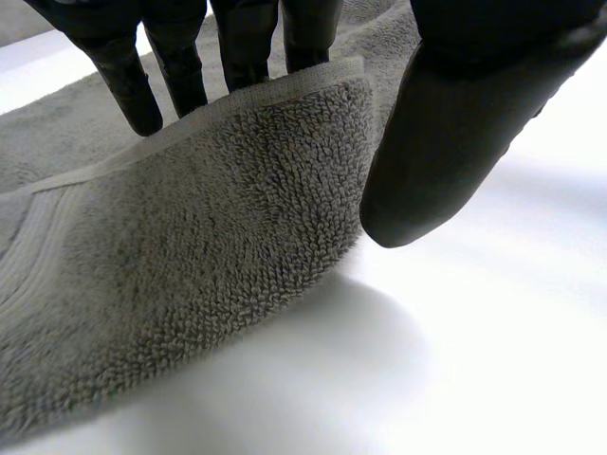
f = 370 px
Question: Would you say the point at (40, 51) sits under 30 cm away from the camera? (yes/no)
Answer: No

Question: need distance the point at (40, 51) to the point at (18, 47)
Answer: 5.8 cm

Question: Is the point at (18, 47) less than 41 cm from the camera? (yes/no)
Answer: No

